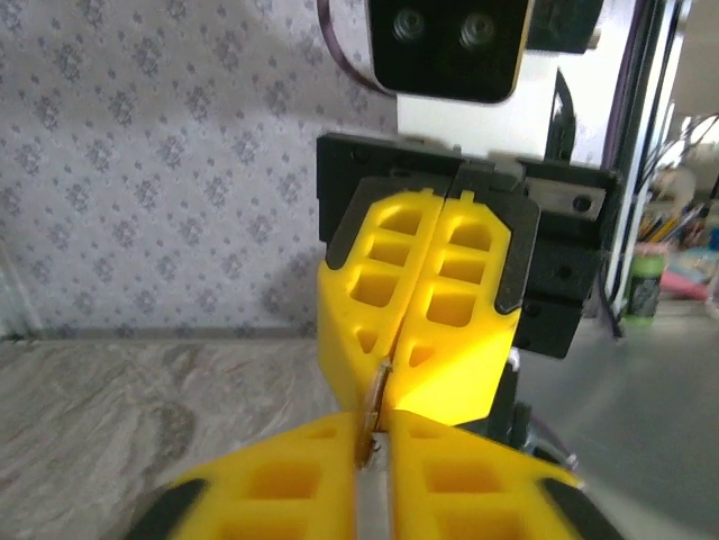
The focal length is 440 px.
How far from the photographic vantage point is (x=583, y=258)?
14.5 centimetres

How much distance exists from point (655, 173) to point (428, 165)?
59.1cm

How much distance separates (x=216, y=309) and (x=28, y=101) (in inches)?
16.37

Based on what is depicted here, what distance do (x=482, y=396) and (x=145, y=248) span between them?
2.447 ft

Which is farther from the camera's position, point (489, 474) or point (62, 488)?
point (62, 488)

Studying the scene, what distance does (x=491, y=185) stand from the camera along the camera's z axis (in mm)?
128

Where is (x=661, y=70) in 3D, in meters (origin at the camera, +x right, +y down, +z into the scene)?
(0.367, -0.248, 0.540)

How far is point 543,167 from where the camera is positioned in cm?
14.6

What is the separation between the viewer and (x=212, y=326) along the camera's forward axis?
799 mm

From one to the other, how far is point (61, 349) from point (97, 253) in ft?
0.545

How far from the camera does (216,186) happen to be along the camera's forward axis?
0.679 meters

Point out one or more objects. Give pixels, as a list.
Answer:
- keyring [373, 397]

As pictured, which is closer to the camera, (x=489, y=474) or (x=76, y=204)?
(x=489, y=474)

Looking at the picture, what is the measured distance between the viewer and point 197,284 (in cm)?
76.1

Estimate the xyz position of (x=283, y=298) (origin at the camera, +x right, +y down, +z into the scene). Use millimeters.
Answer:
(-140, 48, 762)

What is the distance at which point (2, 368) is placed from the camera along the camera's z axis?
682 millimetres

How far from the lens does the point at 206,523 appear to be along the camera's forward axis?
0.056 metres

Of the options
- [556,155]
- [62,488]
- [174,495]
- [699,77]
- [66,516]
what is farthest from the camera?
[699,77]
